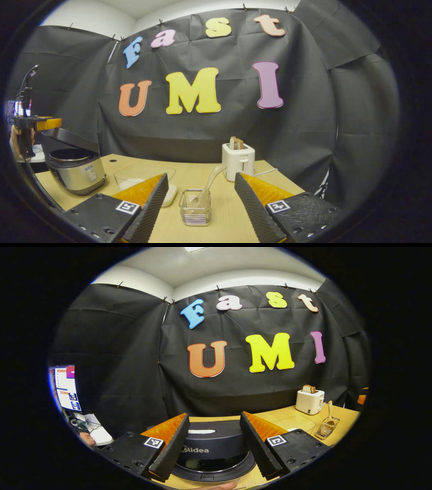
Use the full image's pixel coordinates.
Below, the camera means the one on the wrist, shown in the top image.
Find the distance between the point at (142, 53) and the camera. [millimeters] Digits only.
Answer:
930
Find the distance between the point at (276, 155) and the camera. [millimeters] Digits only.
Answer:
721
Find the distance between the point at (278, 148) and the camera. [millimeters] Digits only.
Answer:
718
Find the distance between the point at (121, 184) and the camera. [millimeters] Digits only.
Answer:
294
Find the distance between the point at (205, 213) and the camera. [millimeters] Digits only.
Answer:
248
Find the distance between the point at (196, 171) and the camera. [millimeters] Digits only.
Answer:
688
